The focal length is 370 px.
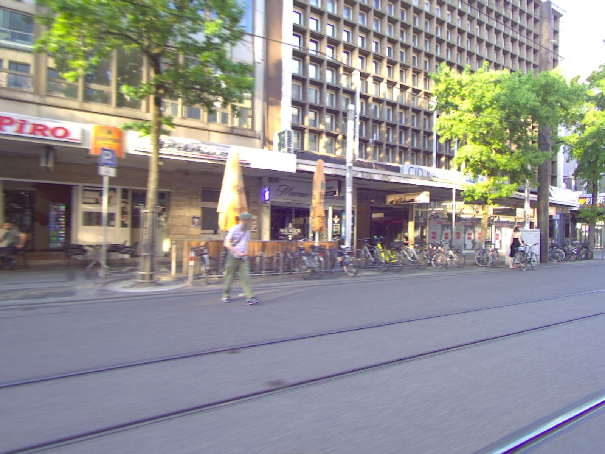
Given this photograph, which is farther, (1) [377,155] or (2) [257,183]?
(1) [377,155]

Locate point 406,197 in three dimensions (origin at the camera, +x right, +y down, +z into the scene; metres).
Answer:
(5.00, -1.37, 18.00)

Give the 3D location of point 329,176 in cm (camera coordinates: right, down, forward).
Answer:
(116, -204, 1581)

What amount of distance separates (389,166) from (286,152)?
25.9 feet

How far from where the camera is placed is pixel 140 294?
7775 millimetres

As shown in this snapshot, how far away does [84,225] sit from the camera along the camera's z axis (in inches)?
469

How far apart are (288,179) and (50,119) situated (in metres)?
8.91

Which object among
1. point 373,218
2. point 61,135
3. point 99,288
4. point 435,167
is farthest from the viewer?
point 373,218

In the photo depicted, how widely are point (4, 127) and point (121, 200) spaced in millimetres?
4273

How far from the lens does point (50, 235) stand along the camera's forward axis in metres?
15.8

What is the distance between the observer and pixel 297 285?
9.32 m

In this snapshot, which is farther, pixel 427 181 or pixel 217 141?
pixel 427 181

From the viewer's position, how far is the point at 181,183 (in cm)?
1355

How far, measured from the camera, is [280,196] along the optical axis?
1585cm

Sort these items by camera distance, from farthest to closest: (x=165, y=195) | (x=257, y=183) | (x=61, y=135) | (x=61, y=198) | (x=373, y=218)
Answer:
1. (x=373, y=218)
2. (x=61, y=198)
3. (x=257, y=183)
4. (x=165, y=195)
5. (x=61, y=135)

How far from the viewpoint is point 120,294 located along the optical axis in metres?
7.69

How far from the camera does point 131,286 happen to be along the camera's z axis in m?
8.64

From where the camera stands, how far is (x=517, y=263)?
15.2 meters

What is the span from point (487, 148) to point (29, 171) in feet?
53.3

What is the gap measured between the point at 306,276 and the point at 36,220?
1282cm

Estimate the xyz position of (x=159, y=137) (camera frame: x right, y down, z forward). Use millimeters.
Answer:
(-4048, -2426, 10496)

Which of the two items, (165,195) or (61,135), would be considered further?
(165,195)

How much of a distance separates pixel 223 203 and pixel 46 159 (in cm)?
480
